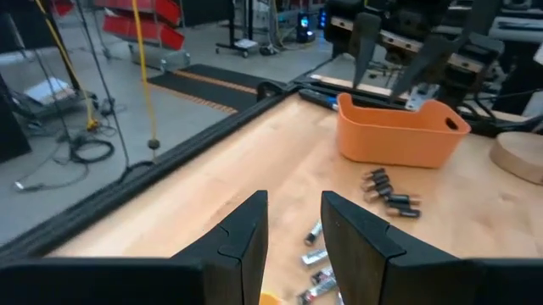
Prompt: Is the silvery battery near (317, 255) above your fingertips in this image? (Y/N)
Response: N

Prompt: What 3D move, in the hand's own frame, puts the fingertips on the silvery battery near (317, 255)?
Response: right 3.8 cm; down 15.3 cm; forward 15.2 cm

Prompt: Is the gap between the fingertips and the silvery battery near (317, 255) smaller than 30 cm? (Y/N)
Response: Y

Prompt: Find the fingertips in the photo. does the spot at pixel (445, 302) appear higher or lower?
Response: lower

